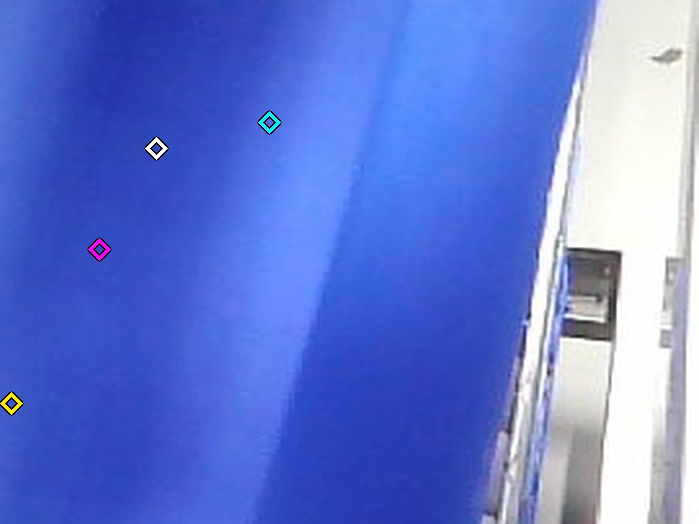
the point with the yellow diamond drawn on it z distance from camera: 10.3 inches.
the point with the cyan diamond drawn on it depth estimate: 11.4 inches.
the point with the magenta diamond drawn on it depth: 10.9 inches.
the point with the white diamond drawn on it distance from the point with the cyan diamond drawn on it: 1.0 inches.
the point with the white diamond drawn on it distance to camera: 11.3 inches.
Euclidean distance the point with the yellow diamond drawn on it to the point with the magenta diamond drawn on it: 1.5 inches.
